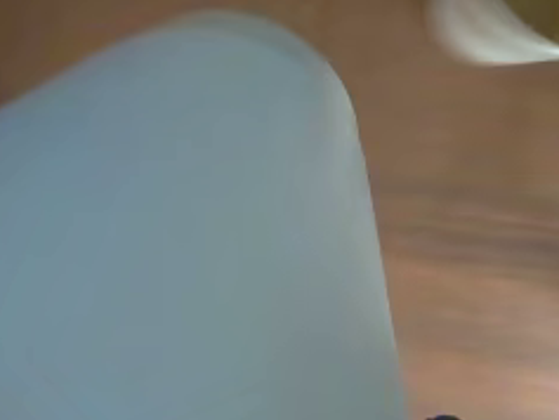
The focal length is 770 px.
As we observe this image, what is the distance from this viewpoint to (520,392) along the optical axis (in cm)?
41.0

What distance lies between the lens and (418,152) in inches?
15.84

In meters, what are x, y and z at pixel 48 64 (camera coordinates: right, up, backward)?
(-0.117, 0.075, -0.419)

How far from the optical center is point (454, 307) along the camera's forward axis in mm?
409

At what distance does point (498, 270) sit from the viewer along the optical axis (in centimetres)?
40.4

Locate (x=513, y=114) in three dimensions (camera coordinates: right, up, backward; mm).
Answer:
(124, 51, -395)

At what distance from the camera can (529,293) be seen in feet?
1.325

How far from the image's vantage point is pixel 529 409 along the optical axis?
1.348ft

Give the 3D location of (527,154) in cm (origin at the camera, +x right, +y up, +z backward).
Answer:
(13.3, 3.0, -39.6)

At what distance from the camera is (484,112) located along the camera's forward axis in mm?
396

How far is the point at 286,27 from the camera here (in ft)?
1.323

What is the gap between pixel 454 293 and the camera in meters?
0.408
